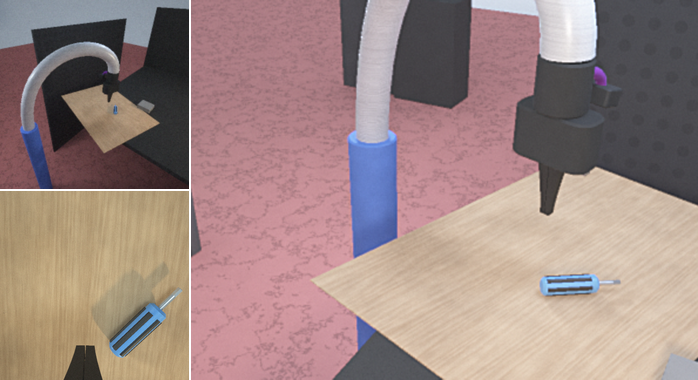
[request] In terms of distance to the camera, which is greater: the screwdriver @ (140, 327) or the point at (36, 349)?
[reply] The point at (36, 349) sits farther back.
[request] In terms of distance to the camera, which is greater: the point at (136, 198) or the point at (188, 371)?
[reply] The point at (188, 371) sits farther back.
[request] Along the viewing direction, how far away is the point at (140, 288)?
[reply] 22.2 cm from the camera.
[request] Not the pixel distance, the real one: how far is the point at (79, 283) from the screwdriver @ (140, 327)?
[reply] Roughly 8.5 cm.
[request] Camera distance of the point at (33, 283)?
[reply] 22.2 cm from the camera.
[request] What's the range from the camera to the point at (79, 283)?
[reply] Maybe 22.1 cm.
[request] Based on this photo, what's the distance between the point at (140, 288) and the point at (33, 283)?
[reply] Straight line: 12.7 cm.
